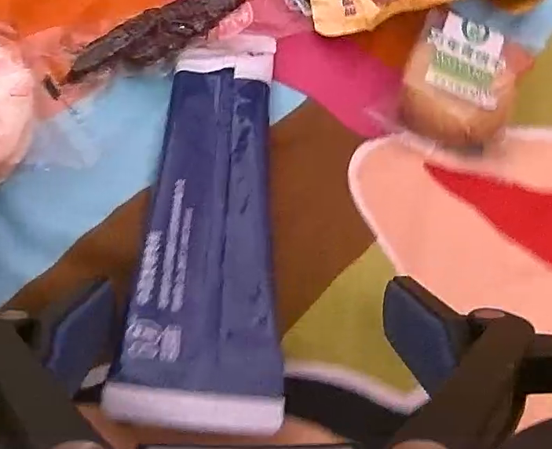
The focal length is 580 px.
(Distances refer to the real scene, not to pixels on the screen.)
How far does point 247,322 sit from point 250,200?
3.6 centimetres

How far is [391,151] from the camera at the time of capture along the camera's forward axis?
22.7 centimetres

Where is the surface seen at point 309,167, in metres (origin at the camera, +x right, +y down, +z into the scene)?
(0.012, -0.021, 0.213)

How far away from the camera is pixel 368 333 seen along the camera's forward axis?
176mm

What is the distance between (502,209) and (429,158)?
0.118 ft

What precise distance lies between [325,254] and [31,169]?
10.4cm

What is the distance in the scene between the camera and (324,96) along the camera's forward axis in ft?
0.77

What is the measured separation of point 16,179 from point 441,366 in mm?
150

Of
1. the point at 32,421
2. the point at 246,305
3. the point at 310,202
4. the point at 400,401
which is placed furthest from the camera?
the point at 310,202

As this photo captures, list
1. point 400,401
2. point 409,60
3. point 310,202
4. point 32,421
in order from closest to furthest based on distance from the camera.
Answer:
point 32,421
point 400,401
point 310,202
point 409,60

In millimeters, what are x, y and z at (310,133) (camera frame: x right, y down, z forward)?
(14, -36, 226)

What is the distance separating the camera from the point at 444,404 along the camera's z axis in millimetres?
71

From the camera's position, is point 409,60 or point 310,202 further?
point 409,60

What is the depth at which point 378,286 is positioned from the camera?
18.3 centimetres

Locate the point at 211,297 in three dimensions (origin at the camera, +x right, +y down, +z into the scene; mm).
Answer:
(-15, 18, 139)

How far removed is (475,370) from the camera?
0.260ft

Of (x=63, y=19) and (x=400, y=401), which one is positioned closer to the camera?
(x=400, y=401)

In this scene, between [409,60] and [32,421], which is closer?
[32,421]

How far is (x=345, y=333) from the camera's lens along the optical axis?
0.18 m

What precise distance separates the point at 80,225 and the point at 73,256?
1.1 cm

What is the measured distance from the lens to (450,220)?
0.21 metres

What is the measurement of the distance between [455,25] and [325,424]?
0.16 metres

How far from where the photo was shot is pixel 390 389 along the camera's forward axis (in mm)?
166
